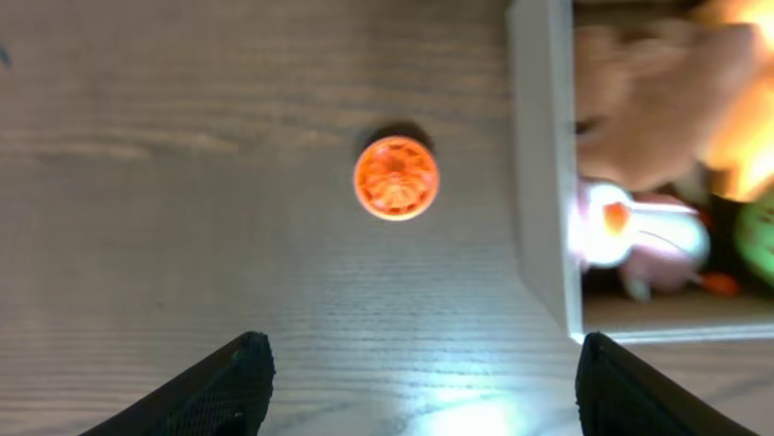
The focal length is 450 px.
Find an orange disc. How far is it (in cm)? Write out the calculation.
Position in the image: (396, 178)
Endpoints: (395, 136), (395, 220)
Size in the image = 220 - 136 = 84 px
Actual size: about 5.2 cm
Depth = focal length * actual size / size in the image = 450 * 5.2 / 84 = 27.9 cm
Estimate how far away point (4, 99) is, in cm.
29.9
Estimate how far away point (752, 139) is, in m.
0.231
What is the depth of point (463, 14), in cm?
29.5
